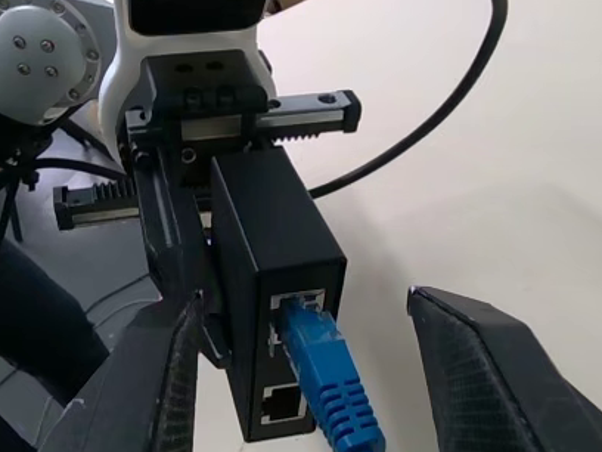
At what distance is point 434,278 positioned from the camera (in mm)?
283

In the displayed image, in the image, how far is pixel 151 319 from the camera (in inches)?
3.14

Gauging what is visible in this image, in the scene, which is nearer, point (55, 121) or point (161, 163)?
point (161, 163)

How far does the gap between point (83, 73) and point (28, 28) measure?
26 millimetres

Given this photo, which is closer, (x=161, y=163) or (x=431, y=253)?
(x=161, y=163)

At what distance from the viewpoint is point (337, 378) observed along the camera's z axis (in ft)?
0.360

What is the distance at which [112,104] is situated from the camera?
0.189 metres

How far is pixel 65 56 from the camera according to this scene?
229 mm

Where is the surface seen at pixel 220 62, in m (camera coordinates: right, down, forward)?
(-0.024, -0.049, 0.175)

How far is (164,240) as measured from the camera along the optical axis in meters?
0.146

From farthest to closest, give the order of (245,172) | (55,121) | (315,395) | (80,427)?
(55,121), (245,172), (315,395), (80,427)

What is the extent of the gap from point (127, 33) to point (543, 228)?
0.213m

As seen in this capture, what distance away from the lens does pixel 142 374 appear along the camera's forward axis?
68 millimetres

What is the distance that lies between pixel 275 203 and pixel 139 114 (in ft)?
0.195

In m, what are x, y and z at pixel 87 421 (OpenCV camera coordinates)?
(-0.024, 0.022, 0.062)

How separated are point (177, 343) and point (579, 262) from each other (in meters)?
0.235

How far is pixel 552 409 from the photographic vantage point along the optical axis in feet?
0.216

